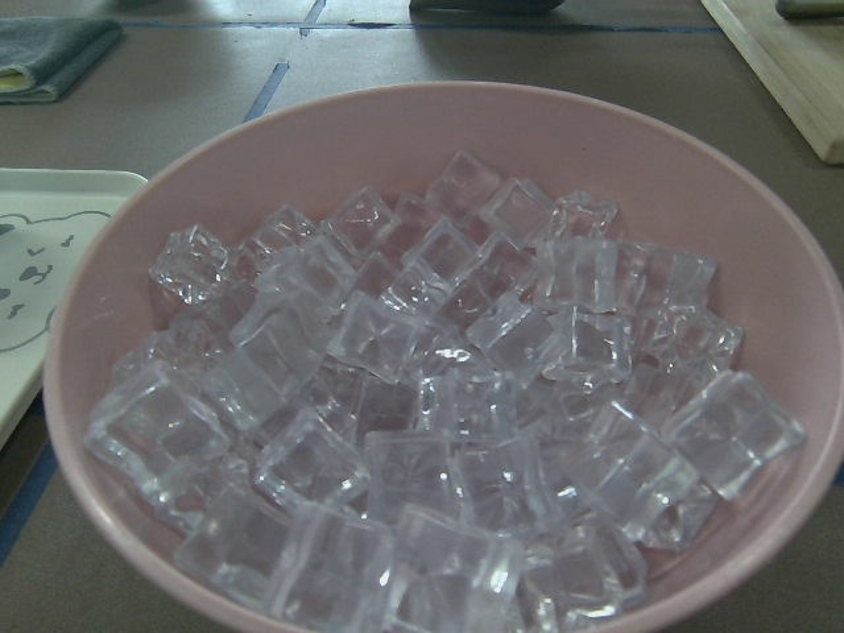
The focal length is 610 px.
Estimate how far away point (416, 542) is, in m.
0.129
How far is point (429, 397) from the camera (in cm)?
19.2
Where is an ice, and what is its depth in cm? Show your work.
Location: (731, 429)
Edges: (697, 467), (769, 398)
Span in the image = √((769 - 697)² + (467 - 398)²) = 100 px
Physical span ≈ 2.4 cm
Depth = focal length · physical span / span in the image = 610 · 2.4 / 100 = 14.6 cm
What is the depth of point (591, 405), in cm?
18.4
